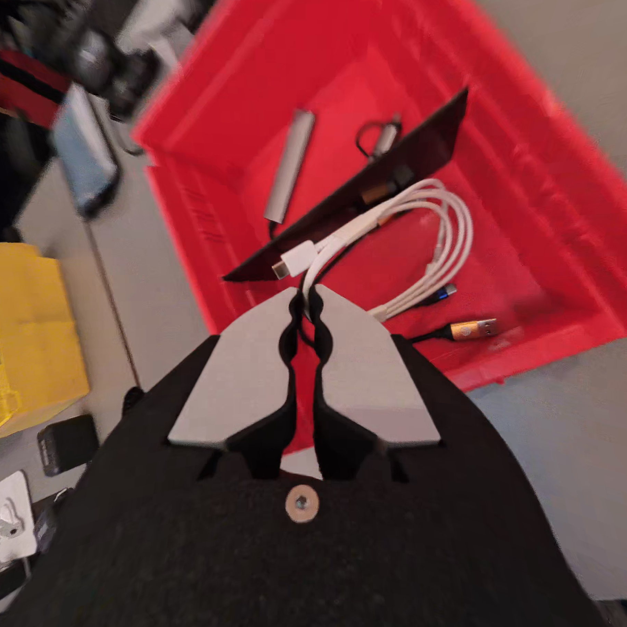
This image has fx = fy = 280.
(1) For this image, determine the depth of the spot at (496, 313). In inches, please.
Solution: 8.2 in
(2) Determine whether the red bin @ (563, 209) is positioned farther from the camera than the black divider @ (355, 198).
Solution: no
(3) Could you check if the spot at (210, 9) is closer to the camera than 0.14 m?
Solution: no
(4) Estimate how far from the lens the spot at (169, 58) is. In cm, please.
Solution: 35.3 cm
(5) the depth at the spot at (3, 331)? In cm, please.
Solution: 40.0 cm
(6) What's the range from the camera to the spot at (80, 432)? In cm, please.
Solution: 44.2 cm
